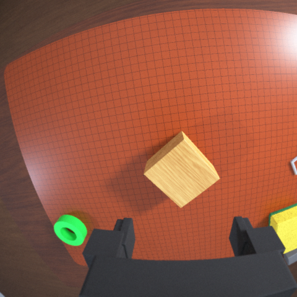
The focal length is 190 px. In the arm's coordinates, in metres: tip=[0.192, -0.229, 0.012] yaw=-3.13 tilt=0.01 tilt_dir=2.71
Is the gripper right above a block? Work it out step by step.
Block: pixel (180, 170)
Where the gripper would land: (178, 177)
Offset right in the image ≈ 0.003 m
Offset up in the image ≈ 0.009 m
Image right, in the arm's axes = (cos(yaw), sin(yaw)) = (cos(-3.13), sin(-3.13)) = (-1.000, -0.012)
Image up, in the arm's axes = (-sin(yaw), cos(yaw)) = (0.012, -1.000)
Move = offset right × image right + offset up × image up = 0.003 × (-1.000, -0.012) + 0.009 × (0.012, -1.000) = (-0.003, -0.009) m
Goal = tip + move = (0.192, -0.229) + (-0.003, -0.009) = (0.189, -0.238) m
Length of the move = √((-0.003)² + (-0.009)²) = 0.009 m
Lined up (within 0.02 m)? 0.009 < 0.02, so yes
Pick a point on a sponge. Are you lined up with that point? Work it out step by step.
Sponge: pixel (289, 225)
Where the gripper would land: (178, 177)
Offset right in the image ≈ 0.188 m
Offset up in the image ≈ -0.100 m
Image right, in the arm's axes = (cos(yaw), sin(yaw)) = (cos(-3.13), sin(-3.13)) = (-1.000, -0.012)
Image up, in the arm's axes = (-sin(yaw), cos(yaw)) = (0.012, -1.000)
Move = offset right × image right + offset up × image up = 0.188 × (-1.000, -0.012) + (-0.100) × (0.012, -1.000) = (-0.189, 0.098) m
Goal = tip + move = (0.192, -0.229) + (-0.189, 0.098) = (0.003, -0.131) m
Length of the move = √((-0.189)² + 0.098²) = 0.213 m
Lined up (within 0.02 m)? 0.213 ≥ 0.02, so no
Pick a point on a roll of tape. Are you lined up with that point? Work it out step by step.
Roll of tape: pixel (73, 225)
Where the gripper would land: (178, 177)
Offset right in the image ≈ -0.165 m
Offset up in the image ≈ -0.104 m
Image right, in the arm's axes = (cos(yaw), sin(yaw)) = (cos(-3.13), sin(-3.13)) = (-1.000, -0.012)
Image up, in the arm's axes = (-sin(yaw), cos(yaw)) = (0.012, -1.000)
Move = offset right × image right + offset up × image up = -0.165 × (-1.000, -0.012) + (-0.104) × (0.012, -1.000) = (0.164, 0.106) m
Goal = tip + move = (0.192, -0.229) + (0.164, 0.106) = (0.356, -0.123) m
Length of the move = √(0.164² + 0.106²) = 0.195 m
Lined up (within 0.02 m)? 0.195 ≥ 0.02, so no
